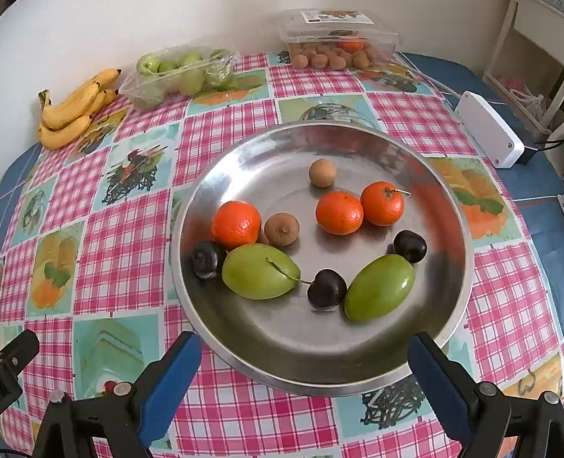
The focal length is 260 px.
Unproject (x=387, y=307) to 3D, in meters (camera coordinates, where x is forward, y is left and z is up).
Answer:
(0.158, -0.070, -0.052)

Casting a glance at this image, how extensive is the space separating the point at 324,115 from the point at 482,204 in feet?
0.695

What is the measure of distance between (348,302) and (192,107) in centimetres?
33.2

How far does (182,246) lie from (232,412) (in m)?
0.131

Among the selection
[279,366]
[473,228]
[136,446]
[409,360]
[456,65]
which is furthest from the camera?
[456,65]

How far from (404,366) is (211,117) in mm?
343

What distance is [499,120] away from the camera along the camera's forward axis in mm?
229

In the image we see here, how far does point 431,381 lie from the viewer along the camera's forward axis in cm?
7.1

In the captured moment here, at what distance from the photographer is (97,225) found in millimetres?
253

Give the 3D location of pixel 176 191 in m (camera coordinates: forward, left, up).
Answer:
(0.259, 0.112, 0.042)

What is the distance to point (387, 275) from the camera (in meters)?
0.163

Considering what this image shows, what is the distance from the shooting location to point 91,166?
0.310 metres

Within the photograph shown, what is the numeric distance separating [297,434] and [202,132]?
1.082 feet

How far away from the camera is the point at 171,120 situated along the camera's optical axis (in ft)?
1.070

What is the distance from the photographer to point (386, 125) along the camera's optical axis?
0.939 feet

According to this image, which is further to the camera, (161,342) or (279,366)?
(161,342)

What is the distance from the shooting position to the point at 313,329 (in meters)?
0.180

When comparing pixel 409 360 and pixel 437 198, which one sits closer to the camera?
pixel 409 360

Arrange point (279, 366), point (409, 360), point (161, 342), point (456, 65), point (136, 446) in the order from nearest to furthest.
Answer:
point (136, 446), point (409, 360), point (279, 366), point (161, 342), point (456, 65)

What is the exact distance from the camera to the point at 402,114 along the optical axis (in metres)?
0.296

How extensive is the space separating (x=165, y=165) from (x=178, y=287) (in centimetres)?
17.5

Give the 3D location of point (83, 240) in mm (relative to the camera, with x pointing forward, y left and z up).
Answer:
(246, 239, -4)
